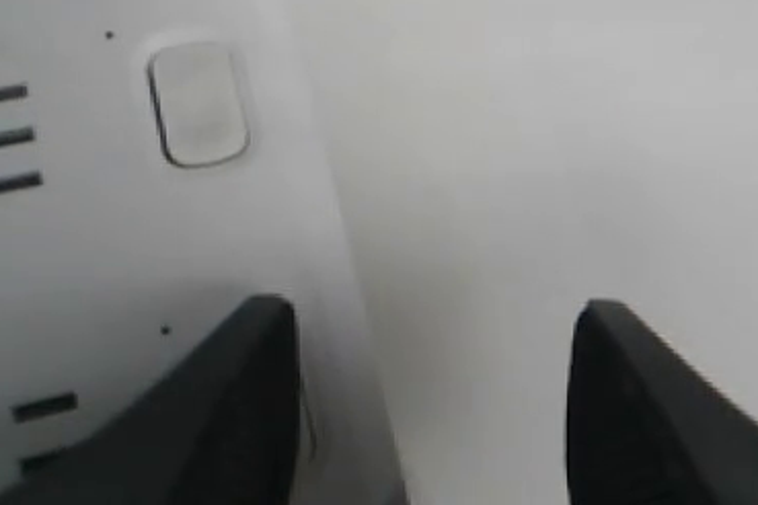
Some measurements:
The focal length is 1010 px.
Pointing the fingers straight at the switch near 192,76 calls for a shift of 34 millimeters left and 32 millimeters up.
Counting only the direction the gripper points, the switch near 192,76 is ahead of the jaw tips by 37 millimeters.
